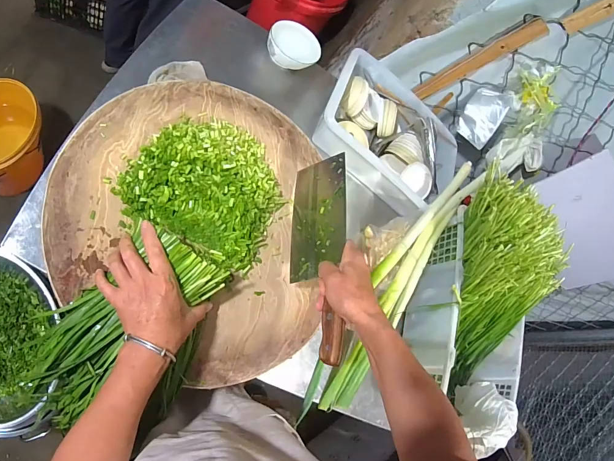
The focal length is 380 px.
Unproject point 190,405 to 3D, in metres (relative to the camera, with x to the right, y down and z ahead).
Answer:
(-0.180, 0.284, 0.544)

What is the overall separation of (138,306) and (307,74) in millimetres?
662

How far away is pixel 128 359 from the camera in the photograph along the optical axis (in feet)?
1.137

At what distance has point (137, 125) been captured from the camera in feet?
1.620

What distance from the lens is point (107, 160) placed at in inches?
18.25

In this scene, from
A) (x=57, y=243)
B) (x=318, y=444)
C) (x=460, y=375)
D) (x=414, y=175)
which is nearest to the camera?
(x=57, y=243)

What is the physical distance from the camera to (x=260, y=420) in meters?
0.448

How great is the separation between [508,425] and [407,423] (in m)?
0.554

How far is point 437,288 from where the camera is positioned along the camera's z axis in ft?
2.455

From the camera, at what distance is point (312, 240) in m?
0.551

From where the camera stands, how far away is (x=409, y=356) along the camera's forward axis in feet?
1.323

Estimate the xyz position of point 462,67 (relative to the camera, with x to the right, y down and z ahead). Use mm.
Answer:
(405, -405, 826)

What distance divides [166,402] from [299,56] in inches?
27.48

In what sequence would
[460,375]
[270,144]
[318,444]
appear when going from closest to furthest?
[270,144] < [460,375] < [318,444]

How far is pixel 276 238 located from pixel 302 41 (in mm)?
456

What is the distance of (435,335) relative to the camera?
71.0 centimetres

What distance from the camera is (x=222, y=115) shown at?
0.568 meters

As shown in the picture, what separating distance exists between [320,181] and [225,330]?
0.266 m

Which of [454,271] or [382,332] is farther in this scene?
[454,271]

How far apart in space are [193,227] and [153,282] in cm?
11.4

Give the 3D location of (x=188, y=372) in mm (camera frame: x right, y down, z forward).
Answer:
(-160, 197, 478)

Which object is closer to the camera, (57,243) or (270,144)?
(57,243)
